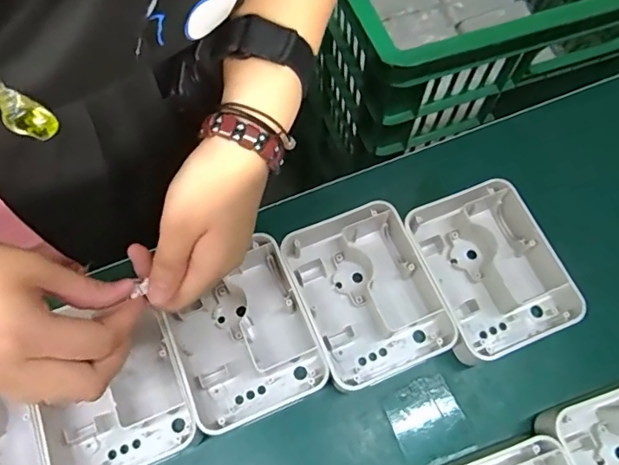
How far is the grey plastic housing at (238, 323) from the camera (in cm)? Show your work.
Opposite edges: (253, 237), (317, 390)
Actual size ≈ 12.7 cm
Size in pixels = √((317 − 253)² + (390 − 237)²) = 166 px
Focal length ≈ 500 px
Distance = focal length × actual size / size in pixels = 500 × 12.7 / 166 = 38.3 cm
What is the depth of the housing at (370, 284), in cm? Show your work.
Opposite edges: (338, 215), (401, 371)
Actual size ≈ 13.2 cm
Size in pixels = √((401 − 338)² + (371 − 215)²) = 168 px
Distance = focal length × actual size / size in pixels = 500 × 13.2 / 168 = 39.3 cm
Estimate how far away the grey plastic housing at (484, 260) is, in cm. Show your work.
Opposite edges: (466, 189), (526, 345)
Actual size ≈ 13.4 cm
Size in pixels = √((526 − 466)² + (345 − 189)²) = 167 px
Distance = focal length × actual size / size in pixels = 500 × 13.4 / 167 = 40.1 cm
